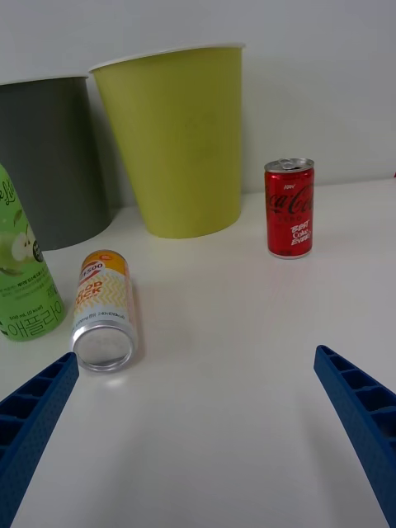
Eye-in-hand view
Q1. Quick check: width of the short red can near (289, 209)?
A1. 2.0 inches

Q2. Give me the longest visible dimension of the short red can near (289, 209).
A2. 4.3 inches

Q3. Who's farther from the camera here, the orange-yellow can near (104, 310) or the short red can near (289, 209)?
A3. the short red can

Q4. I want to know how far the light green bin near (177, 139) is from the camera.
A4. 15.6 inches

Q5. How wide must the gripper open to fit around the light green bin near (177, 139)?
A5. 6.7 inches

Q6. Tell me how far it is between the green plastic bottle near (23, 264) and the orange-yellow can near (104, 310).
A6. 3.8 inches

Q7. Width of the orange-yellow can near (104, 310) please.
A7. 2.0 inches

